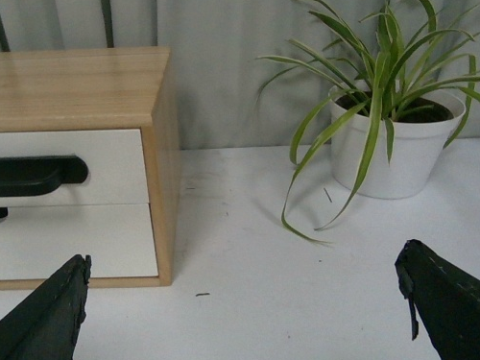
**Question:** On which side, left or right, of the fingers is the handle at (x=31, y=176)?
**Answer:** left

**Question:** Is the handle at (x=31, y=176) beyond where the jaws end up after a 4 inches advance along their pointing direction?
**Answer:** Yep.

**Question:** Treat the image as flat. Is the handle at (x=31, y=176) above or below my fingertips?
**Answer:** Above.

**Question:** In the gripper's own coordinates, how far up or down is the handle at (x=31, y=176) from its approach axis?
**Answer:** Down: 3.9 inches.

